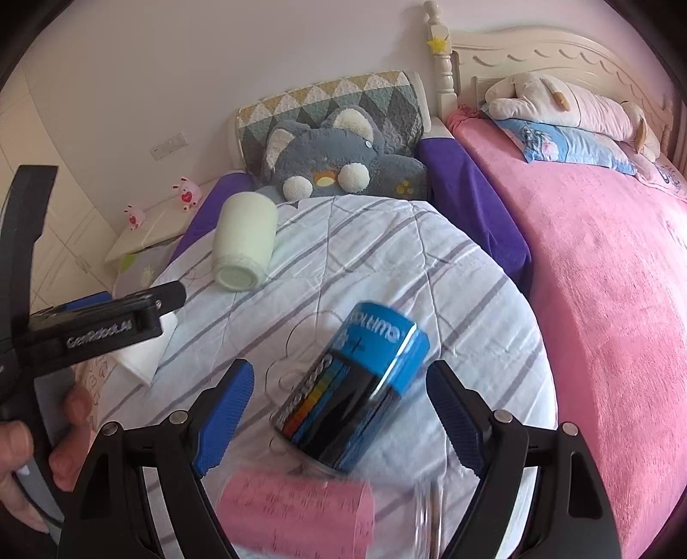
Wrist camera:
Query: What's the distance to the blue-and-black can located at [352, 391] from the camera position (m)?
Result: Looks like 0.147 meters.
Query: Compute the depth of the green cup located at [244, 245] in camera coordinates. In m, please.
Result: Approximately 0.266 meters.
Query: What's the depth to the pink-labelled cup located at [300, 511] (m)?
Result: Close to 0.107 meters.
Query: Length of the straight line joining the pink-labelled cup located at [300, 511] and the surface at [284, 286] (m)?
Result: 0.226 meters or so.
